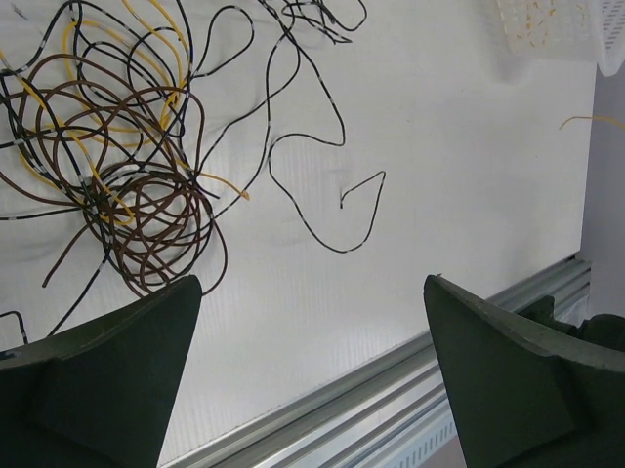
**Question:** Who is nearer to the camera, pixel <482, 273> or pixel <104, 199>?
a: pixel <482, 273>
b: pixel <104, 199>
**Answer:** b

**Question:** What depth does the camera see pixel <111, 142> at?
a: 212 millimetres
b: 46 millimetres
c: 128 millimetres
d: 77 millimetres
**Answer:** a

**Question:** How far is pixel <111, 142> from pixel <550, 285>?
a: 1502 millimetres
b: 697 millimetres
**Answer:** b

